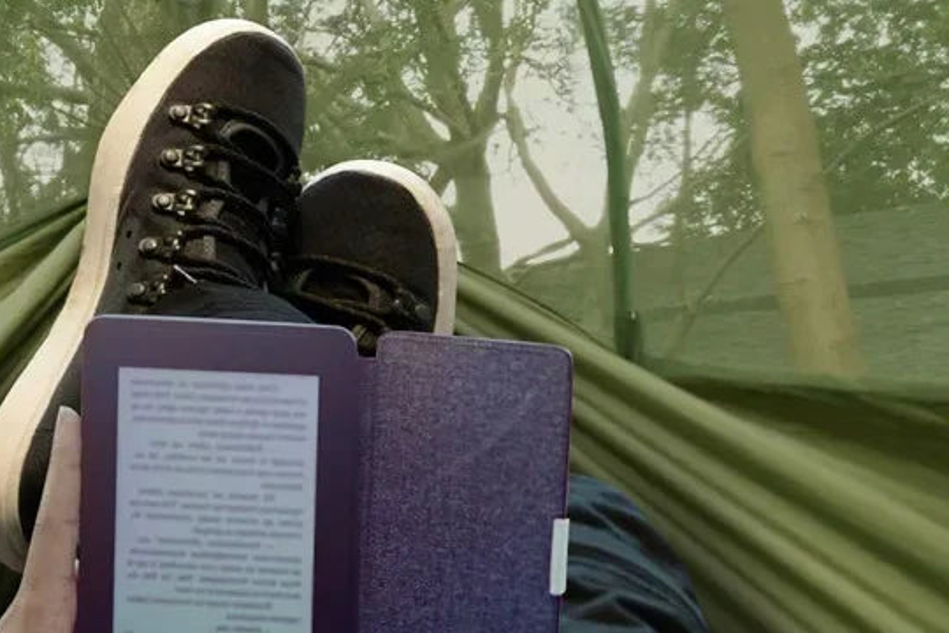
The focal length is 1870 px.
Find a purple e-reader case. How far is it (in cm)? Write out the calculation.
Location: (371, 496)
Edge pixels: (83, 479), (565, 563)
Apparent size = sqrt((565 - 83)**2 + (563 - 479)**2) = 489 px
Actual size ~ 19.8 cm
Distance from the camera = focal length * actual size / apparent size = 1870 * 19.8 / 489 = 75.7 cm
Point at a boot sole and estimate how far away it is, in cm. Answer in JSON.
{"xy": [83, 299], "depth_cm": 100.8}
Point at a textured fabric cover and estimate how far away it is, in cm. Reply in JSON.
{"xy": [463, 533], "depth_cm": 75.7}
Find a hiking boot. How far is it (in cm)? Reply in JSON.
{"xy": [157, 231], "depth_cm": 103.7}
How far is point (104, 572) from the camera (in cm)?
76.0
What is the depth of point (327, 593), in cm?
75.6
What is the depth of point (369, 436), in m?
0.765
